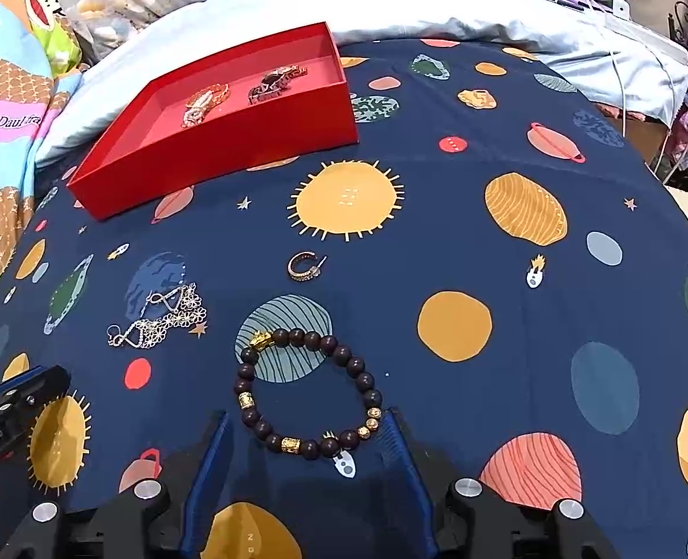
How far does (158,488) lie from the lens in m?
0.062

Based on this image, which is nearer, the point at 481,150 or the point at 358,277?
the point at 358,277

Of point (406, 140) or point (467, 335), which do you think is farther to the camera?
point (406, 140)

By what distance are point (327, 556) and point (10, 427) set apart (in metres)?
0.153

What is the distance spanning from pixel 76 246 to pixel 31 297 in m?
0.067

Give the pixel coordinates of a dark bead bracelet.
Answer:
[305,337]

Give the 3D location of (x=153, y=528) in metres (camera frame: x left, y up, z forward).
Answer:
(0.038, -0.050, 0.053)

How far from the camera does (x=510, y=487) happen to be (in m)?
0.112

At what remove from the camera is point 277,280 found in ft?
0.631

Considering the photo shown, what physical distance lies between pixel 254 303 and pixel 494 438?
13.3 cm

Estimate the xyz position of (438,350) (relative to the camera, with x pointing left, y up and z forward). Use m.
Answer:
(-0.042, -0.030, 0.153)

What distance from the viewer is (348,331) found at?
0.547ft

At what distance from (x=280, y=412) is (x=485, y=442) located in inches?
3.46

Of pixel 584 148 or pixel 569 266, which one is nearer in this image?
pixel 569 266

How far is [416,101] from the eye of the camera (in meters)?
0.283

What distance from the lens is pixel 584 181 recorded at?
201mm

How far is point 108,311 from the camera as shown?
0.681ft

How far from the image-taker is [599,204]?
188mm
